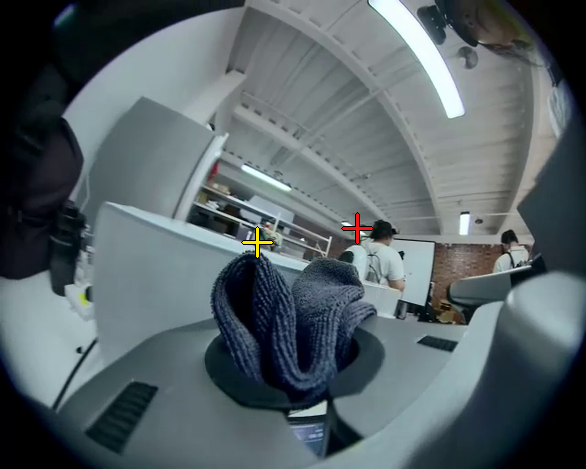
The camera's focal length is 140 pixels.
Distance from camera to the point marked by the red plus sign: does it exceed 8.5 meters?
no
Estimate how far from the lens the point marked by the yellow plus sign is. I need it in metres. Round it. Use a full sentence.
The range from the camera to the point marked by the yellow plus sign is 1.8 meters.
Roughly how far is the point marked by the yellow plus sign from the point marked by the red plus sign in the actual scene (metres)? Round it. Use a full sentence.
A string stretched from the point marked by the yellow plus sign to the point marked by the red plus sign would measure 3.6 meters.
